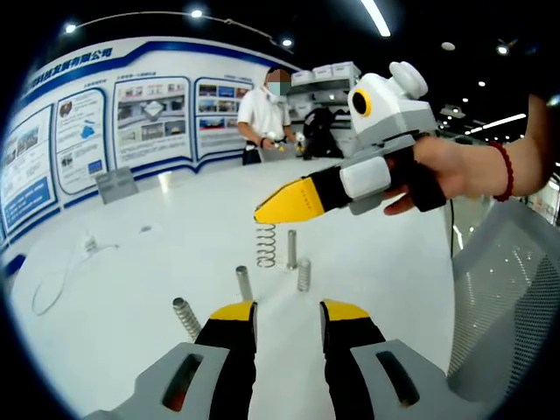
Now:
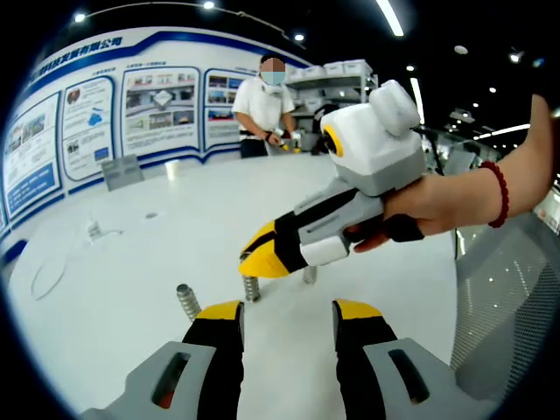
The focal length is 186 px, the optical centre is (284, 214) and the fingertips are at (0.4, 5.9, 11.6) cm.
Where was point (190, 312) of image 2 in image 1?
[187, 324]
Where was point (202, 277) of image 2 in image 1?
[198, 289]
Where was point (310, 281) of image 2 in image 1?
[304, 289]
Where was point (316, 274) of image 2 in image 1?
[310, 281]
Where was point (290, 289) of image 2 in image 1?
[285, 295]
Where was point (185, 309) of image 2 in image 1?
[183, 321]
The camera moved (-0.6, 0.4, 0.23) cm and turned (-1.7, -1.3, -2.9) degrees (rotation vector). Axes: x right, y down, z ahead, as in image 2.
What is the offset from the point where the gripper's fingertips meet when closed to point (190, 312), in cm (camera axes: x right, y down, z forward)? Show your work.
In image 1: (187, 324)
Lens distortion: too large to triangulate
Depth by eye ≈ 13.3 cm
Right of the camera ≈ -8.4 cm
Down from the camera ≈ 8.7 cm
Offset = (right, down, depth) - fingertips = (-8.4, 8.7, 13.3) - (0.4, 5.9, 11.6) = (-8.8, 2.8, 1.7) cm
Between the fingers? no
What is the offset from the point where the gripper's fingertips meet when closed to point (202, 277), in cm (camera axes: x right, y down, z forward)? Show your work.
In image 1: (198, 289)
Lens distortion: too large to triangulate
Depth by eye ≈ 21.9 cm
Right of the camera ≈ -10.9 cm
Down from the camera ≈ 8.4 cm
Offset = (right, down, depth) - fingertips = (-10.9, 8.4, 21.9) - (0.4, 5.9, 11.6) = (-11.3, 2.5, 10.3) cm
Between the fingers? no
